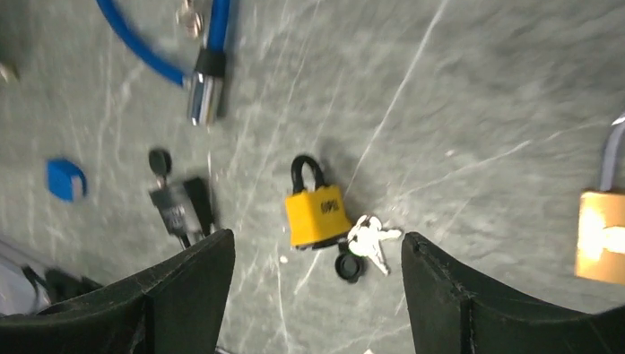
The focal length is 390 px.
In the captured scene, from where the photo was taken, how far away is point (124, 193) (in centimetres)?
44.7

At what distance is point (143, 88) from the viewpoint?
1.273 ft

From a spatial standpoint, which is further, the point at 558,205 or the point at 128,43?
the point at 128,43

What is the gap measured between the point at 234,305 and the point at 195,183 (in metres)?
0.131

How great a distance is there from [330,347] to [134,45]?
0.321 m

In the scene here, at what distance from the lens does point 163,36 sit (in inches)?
14.02

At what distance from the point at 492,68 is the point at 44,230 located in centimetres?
62.6

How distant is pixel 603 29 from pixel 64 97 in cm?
51.4

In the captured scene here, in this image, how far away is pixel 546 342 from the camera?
0.150 feet

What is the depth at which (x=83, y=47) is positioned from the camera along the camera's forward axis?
0.422m

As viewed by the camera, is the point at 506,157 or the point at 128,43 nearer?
the point at 506,157

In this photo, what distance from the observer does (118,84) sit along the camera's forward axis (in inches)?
15.97

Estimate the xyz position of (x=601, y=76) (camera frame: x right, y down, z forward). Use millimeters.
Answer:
(150, -52, 195)

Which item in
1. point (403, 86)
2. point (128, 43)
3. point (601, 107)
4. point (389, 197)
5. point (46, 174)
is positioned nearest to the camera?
point (601, 107)

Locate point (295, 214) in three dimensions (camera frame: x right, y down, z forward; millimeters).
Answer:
(-11, 26, 267)

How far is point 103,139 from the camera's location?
17.44 inches

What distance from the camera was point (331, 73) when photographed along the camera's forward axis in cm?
27.7

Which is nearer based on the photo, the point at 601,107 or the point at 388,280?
the point at 601,107

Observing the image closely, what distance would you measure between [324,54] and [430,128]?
0.302 feet

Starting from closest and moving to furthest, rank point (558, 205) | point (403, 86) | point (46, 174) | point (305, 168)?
point (558, 205) < point (403, 86) < point (305, 168) < point (46, 174)

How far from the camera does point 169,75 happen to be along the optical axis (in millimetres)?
341

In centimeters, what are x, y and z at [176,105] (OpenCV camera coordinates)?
(-12.6, -6.6, 36.9)

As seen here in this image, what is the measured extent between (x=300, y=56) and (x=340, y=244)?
144 millimetres
